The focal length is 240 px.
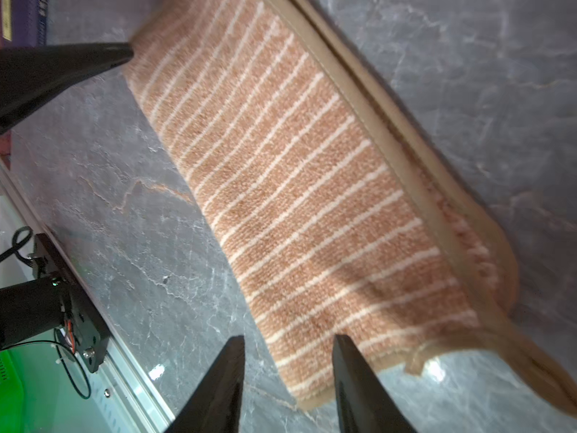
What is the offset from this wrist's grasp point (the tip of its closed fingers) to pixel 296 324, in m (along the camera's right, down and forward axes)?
(0.006, 0.013, 0.055)

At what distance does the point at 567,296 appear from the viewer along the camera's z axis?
95mm

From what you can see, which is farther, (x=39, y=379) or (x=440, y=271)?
(x=39, y=379)

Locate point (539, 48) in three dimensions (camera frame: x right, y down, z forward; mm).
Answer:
(93, -58, 90)

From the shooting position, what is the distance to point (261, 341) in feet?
0.564

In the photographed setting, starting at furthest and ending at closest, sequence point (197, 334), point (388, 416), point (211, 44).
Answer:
point (197, 334)
point (211, 44)
point (388, 416)

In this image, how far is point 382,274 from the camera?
0.123 meters

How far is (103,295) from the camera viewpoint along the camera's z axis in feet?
0.934

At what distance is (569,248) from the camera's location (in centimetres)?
9.3

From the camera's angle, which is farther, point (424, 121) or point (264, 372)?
point (264, 372)

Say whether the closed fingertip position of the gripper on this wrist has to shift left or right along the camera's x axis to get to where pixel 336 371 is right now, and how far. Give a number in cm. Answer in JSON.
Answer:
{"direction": "right", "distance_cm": 1.9}

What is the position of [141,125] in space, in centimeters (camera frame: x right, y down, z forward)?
(-13.1, -7.6, 21.3)

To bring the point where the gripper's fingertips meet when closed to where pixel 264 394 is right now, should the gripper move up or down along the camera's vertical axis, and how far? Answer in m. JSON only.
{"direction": "down", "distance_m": 0.070}

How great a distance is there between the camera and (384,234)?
12.1 centimetres

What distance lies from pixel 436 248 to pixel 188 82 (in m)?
0.187

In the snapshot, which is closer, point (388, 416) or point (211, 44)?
point (388, 416)

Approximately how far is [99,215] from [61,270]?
0.408ft

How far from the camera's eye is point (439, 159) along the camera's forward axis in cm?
10.9

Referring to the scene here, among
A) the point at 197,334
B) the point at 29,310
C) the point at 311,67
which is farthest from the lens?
the point at 29,310

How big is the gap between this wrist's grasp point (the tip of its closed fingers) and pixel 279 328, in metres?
0.065

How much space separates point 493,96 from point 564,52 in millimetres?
22

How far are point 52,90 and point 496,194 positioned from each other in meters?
0.209

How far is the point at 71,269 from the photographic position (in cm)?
32.3

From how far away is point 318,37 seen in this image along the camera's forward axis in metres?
0.129

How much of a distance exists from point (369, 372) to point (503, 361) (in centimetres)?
7.5

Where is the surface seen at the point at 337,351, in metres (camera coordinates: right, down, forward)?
(0.018, 0.047, 0.093)

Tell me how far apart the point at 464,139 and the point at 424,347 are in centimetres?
9.0
